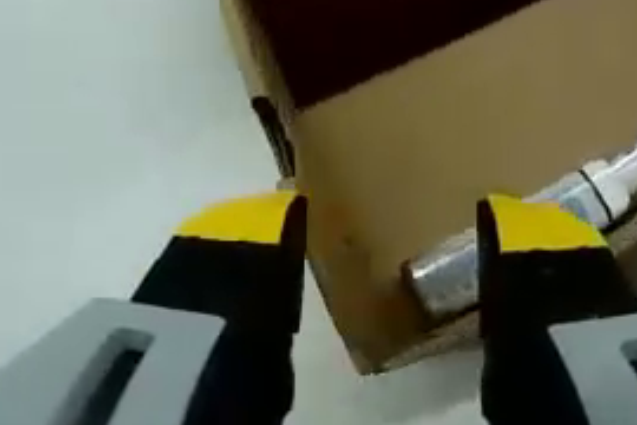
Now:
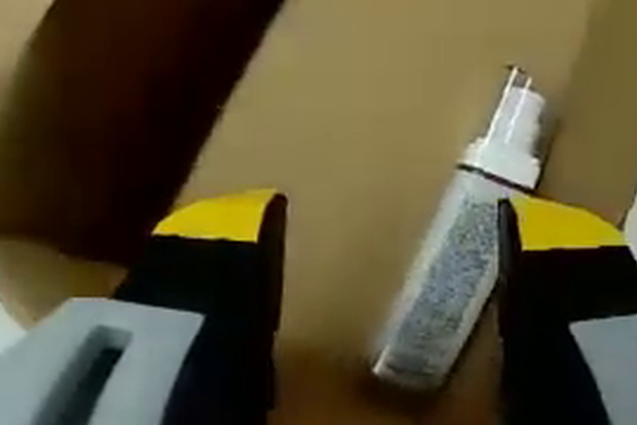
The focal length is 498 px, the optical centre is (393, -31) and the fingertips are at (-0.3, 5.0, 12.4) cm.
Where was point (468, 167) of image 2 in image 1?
[586, 176]
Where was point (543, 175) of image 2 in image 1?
[628, 215]
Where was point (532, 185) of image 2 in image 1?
[615, 215]
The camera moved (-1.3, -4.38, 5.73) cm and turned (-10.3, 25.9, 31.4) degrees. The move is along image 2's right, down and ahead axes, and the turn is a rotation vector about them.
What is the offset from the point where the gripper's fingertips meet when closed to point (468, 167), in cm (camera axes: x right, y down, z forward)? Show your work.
Same point in image 1: (586, 176)
Lens distortion: significant, but it mostly cancels in the depth
Without the rotation = (586, 176) rotated by (10.3, -25.9, -31.4) degrees = (404, 10)
Disparity in y = 10 − 167 = -157 px
Pixels from centre = 10 − (-31) = 41 px
Depth = (focal length × move down − pixels from centre × move ahead) ÷ disparity = (498 × (-4.38) − 41 × 5.73) ÷ (-157) = (-2181.24 − 234.93) ÷ (-157) = -2416.17 ÷ (-157) = 15.4 cm
Right of the camera ≈ 2.5 cm
Down from the camera ≈ 6.5 cm
From the fingertips = (right, down, depth) − fingertips = (2.5, 6.5, 15.4) − (-0.3, 5.0, 12.4) = (2.8, 1.5, 3.0) cm
Is that point where the fingertips would close? no
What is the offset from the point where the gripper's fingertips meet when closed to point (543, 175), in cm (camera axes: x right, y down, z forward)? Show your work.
Same point in image 1: (628, 215)
Lens distortion: significant, but it mostly cancels in the depth
Without the rotation = (628, 215) rotated by (10.3, -25.9, -31.4) degrees = (445, 17)
Disparity in y = 17 − 175 = -158 px
Pixels from centre = 17 − (-31) = 48 px
Depth = (focal length × move down − pixels from centre × move ahead) ÷ disparity = (498 × (-4.38) − 48 × 5.73) ÷ (-158) = (-2181.24 − 275.04) ÷ (-158) = -2456.28 ÷ (-158) = 15.5 cm
Right of the camera ≈ 5.2 cm
Down from the camera ≈ 7.1 cm
From the fingertips = (right, down, depth) − fingertips = (5.2, 7.1, 15.5) − (-0.3, 5.0, 12.4) = (5.5, 2.1, 3.1) cm
Is that point where the fingertips would close? no
